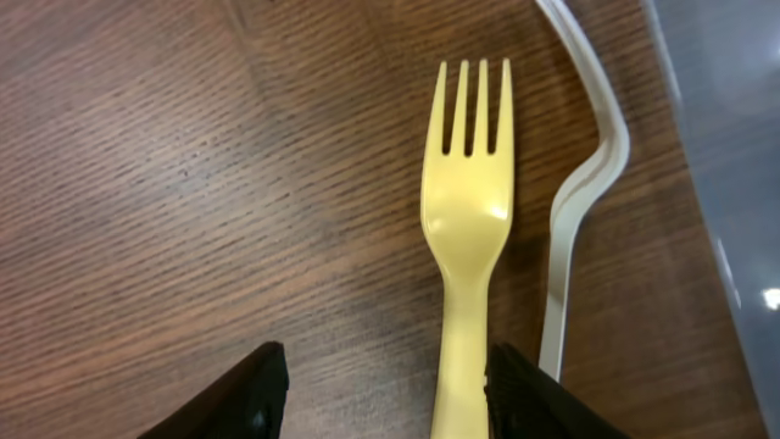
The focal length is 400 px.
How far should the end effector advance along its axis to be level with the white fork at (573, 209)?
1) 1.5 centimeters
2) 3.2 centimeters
2
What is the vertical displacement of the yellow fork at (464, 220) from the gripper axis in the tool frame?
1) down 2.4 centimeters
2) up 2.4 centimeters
2
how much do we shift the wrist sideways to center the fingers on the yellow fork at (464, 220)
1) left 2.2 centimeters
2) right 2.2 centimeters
2
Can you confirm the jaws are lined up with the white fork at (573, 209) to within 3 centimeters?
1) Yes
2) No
2
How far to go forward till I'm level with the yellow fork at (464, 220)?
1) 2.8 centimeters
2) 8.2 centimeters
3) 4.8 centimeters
1
